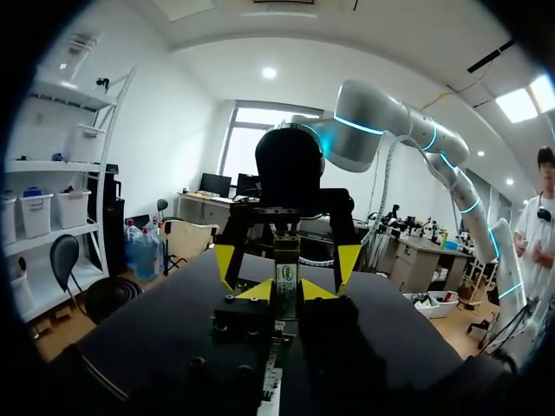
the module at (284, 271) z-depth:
10.9 cm
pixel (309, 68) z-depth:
171.8 cm
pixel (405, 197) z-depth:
272.7 cm
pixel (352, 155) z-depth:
28.6 cm
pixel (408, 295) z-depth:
144.9 cm
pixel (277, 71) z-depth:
187.8 cm
